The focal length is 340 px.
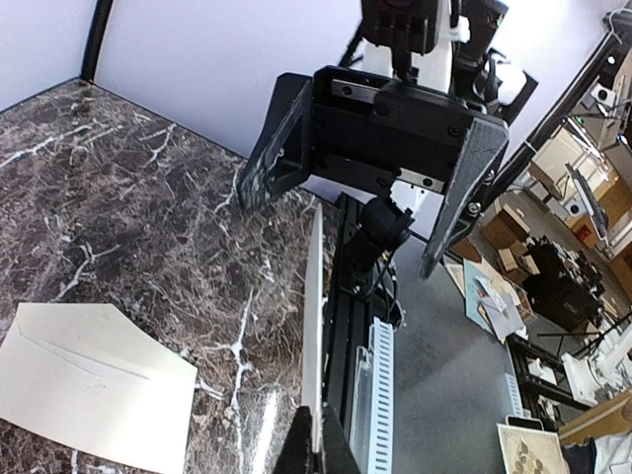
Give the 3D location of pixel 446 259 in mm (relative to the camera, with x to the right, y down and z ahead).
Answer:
(359, 53, 824)

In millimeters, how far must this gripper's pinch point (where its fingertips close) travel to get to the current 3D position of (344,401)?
357

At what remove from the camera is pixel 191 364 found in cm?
35.0

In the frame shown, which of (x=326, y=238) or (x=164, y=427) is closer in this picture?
(x=164, y=427)

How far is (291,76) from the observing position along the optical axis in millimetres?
170

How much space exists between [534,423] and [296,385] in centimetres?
54.8

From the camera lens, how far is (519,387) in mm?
608

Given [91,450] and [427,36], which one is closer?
[427,36]

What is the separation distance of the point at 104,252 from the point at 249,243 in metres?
0.226

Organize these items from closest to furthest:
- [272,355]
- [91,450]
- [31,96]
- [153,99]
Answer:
1. [91,450]
2. [272,355]
3. [31,96]
4. [153,99]

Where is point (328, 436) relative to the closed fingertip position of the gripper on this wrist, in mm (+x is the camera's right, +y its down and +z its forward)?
(3, -6, -20)

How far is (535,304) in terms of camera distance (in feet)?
9.131

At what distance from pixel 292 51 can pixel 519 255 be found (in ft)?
10.904

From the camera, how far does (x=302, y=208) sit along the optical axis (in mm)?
673

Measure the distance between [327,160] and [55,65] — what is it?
0.752m

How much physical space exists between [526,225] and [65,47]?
405.3 cm

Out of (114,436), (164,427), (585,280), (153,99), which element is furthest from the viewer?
(585,280)

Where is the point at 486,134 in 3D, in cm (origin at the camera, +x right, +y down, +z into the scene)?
(8.3, -4.8, 13.8)

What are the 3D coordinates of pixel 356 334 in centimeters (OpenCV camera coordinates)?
(7.6, 14.7, 50.5)

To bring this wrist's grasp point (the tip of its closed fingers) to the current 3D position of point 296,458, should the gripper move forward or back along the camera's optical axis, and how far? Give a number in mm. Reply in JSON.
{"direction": "back", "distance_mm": 28}

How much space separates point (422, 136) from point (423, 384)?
0.453 metres

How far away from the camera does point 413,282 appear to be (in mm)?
681

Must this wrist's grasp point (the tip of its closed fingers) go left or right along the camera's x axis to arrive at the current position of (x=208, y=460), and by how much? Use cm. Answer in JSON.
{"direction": "left", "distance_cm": 10.3}

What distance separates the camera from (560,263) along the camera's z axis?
2715 millimetres

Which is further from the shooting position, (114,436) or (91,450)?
(114,436)

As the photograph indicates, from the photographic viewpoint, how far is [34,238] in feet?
1.112

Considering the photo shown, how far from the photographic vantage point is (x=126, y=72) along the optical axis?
0.682 m
